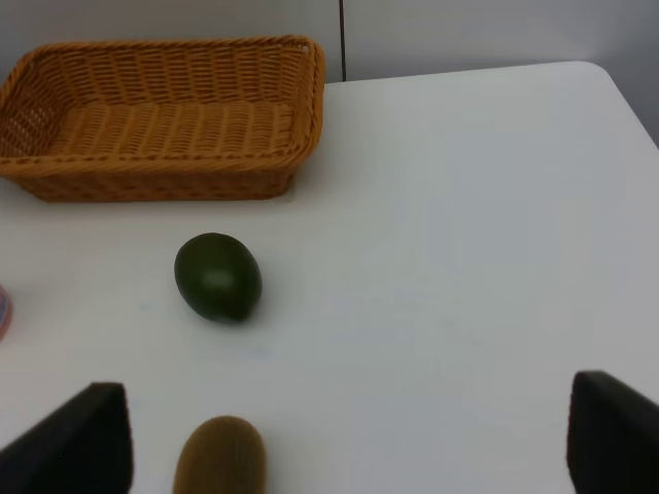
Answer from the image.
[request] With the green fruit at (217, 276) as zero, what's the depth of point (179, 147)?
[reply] 19.0 cm
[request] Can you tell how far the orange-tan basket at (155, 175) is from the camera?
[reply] 51.7 cm
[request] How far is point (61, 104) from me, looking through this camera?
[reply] 66.4 cm
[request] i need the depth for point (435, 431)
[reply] 39.9 cm
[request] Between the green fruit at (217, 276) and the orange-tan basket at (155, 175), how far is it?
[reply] 13.6 cm
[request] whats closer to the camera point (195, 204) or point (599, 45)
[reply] point (195, 204)
